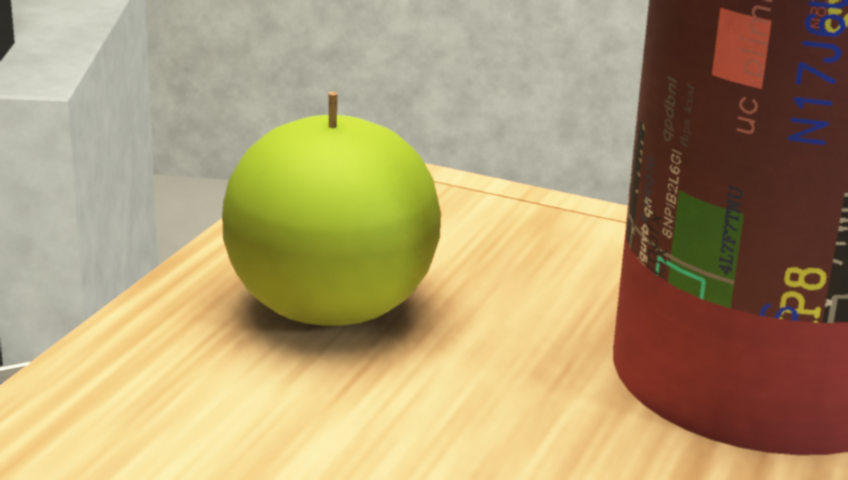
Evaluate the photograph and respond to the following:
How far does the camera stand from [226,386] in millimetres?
422

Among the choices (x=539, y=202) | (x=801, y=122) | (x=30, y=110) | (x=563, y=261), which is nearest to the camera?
(x=801, y=122)

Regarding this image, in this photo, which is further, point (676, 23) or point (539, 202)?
point (539, 202)

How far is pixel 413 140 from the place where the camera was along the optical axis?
11.175 feet

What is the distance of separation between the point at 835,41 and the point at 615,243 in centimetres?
16.7

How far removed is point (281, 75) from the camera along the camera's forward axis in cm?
336.9

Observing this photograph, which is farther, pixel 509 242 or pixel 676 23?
pixel 509 242

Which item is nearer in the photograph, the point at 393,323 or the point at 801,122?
the point at 801,122

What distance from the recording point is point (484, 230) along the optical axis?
0.514m

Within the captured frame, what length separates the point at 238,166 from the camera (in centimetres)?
44.1

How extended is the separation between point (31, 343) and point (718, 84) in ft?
6.024

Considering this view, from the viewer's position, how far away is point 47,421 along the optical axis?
404mm

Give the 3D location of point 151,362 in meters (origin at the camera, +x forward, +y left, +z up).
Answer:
(0.432, 0.077, -0.034)

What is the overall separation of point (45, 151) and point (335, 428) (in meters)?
1.634

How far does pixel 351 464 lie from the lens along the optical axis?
39.1cm

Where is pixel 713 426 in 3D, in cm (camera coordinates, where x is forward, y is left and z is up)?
(40.5, -7.6, -4.9)

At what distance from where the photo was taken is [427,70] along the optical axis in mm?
3329

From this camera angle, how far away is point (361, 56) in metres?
3.331

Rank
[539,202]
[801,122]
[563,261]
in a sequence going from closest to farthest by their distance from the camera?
[801,122]
[563,261]
[539,202]

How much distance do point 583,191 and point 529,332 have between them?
2.985 metres

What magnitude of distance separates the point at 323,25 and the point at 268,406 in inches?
115.88

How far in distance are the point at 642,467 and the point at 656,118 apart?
0.294 feet

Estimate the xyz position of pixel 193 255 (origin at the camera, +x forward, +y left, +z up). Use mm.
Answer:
(491, 74, -5)
